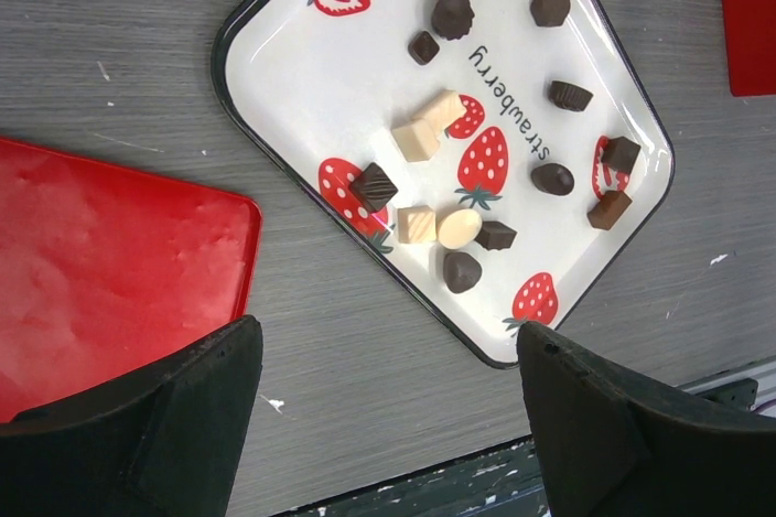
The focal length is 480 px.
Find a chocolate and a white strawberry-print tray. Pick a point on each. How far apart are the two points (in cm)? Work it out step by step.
Chocolate: at (374, 190), depth ≈ 33.3 cm
White strawberry-print tray: at (322, 83), depth ≈ 31.3 cm
Offset across the image ≈ 7.5 cm
Depth offset = 33.3 - 31.3 = 2.0 cm
Distance = sqrt(offset across the image^2 + depth offset^2) = sqrt(7.5^2 + 2.0^2) = 7.8 cm
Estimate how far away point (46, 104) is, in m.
0.26
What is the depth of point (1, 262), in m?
0.27
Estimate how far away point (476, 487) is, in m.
0.47
